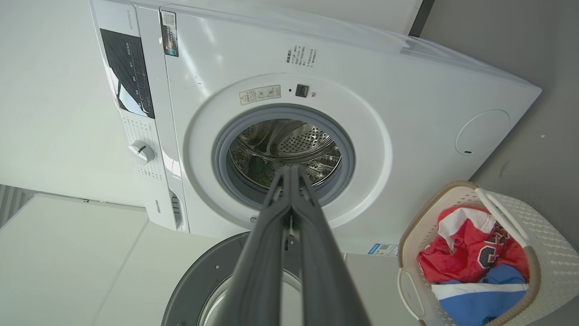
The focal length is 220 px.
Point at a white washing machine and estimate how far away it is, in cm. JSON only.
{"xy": [270, 87], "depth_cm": 42.4}
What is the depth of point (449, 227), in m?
0.49
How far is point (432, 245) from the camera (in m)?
0.53
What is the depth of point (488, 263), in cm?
42.1
